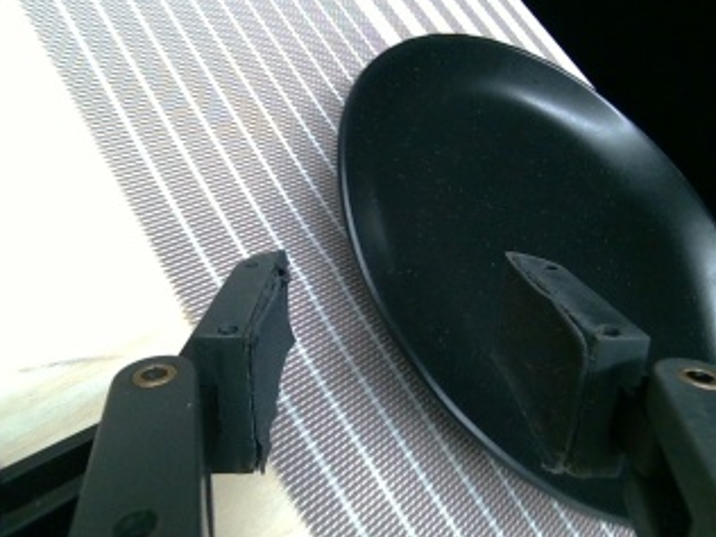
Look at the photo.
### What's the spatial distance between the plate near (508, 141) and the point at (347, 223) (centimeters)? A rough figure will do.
13

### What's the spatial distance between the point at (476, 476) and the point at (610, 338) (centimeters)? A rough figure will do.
11

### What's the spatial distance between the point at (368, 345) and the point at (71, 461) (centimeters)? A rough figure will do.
11

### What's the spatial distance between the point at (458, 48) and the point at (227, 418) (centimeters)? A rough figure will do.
21

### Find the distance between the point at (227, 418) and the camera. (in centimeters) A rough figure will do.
7

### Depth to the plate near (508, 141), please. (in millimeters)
241

